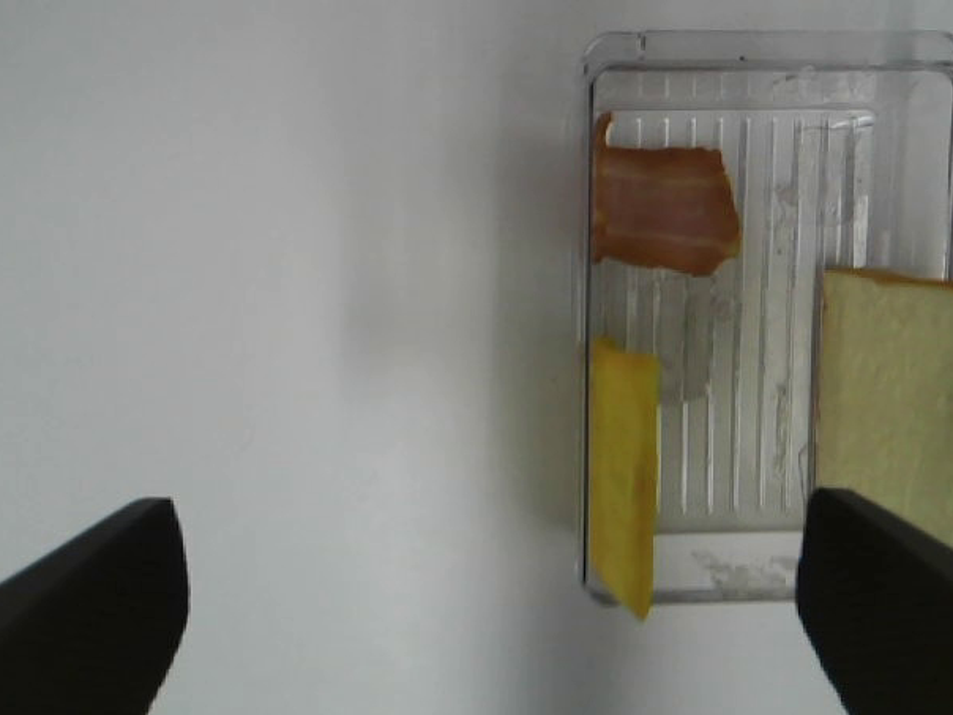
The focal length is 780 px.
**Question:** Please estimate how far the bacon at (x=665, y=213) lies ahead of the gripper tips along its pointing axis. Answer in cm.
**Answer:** Still 21.5 centimetres.

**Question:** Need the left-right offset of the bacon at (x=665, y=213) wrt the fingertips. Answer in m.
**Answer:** Looks like 0.074 metres to the right.

